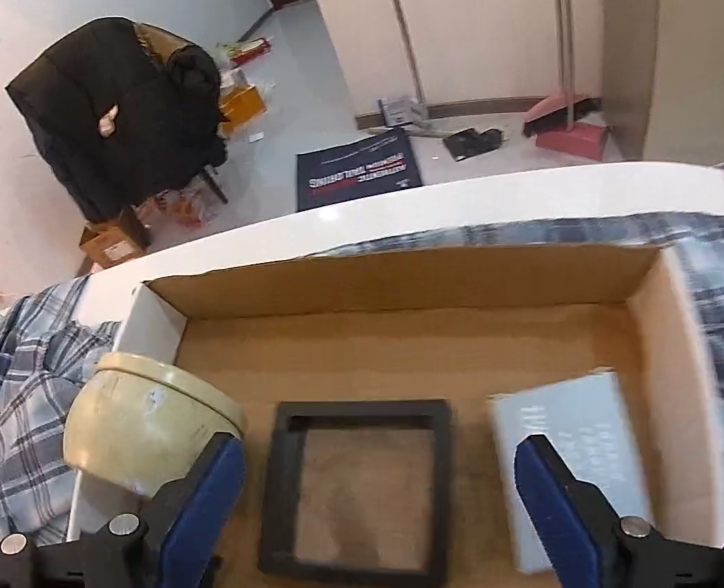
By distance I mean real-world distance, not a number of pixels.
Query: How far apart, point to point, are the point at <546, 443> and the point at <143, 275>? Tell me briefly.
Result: approx 28.0 cm
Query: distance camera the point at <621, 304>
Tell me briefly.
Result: Maybe 15.8 cm.
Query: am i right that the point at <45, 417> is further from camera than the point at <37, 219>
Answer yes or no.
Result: No
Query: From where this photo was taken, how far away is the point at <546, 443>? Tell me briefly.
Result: Estimated at 9.8 cm.
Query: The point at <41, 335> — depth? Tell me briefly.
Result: 26.6 cm, roughly.
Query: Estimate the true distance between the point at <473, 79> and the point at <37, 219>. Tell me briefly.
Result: approx 181.4 cm
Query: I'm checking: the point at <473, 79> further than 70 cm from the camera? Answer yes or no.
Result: Yes
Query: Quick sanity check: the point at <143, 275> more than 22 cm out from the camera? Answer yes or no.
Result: Yes
